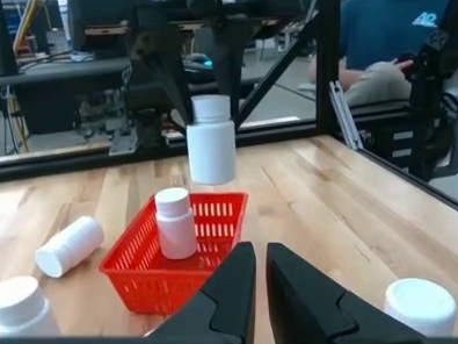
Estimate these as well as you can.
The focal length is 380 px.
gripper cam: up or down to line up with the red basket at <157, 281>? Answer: down
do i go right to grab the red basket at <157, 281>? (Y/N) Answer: N
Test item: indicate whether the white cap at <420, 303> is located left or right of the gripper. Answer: right
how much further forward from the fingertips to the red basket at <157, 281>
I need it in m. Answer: approx. 0.182 m
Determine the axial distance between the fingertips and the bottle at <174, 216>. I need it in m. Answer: approx. 0.265 m
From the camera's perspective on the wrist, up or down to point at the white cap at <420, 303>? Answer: down
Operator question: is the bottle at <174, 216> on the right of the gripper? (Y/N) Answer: N
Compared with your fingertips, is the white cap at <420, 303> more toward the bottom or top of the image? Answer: bottom
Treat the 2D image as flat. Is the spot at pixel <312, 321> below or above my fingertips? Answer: below
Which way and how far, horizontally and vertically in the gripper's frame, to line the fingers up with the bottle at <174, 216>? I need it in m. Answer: left by 0.065 m; down by 0.102 m
